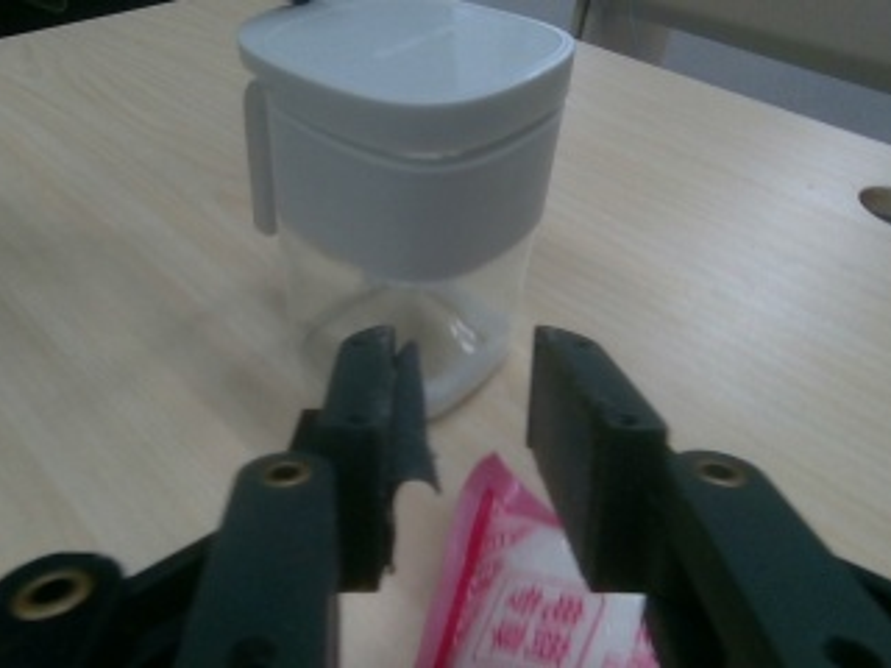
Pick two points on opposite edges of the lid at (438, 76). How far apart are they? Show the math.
Actual size ~ 8.1 cm
Edge pixels: (257, 76), (566, 76)
Apparent size = 566 - 257 = 309 px
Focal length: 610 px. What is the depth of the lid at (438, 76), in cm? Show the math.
Depth = focal length * actual size / apparent size = 610 * 8.1 / 309 = 16.0 cm
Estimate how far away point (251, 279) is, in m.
0.268
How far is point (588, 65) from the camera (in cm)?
46.1
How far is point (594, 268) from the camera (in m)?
0.284
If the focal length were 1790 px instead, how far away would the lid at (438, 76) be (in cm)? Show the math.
Depth = focal length * actual size / apparent size = 1790 * 8.1 / 309 = 46.9 cm
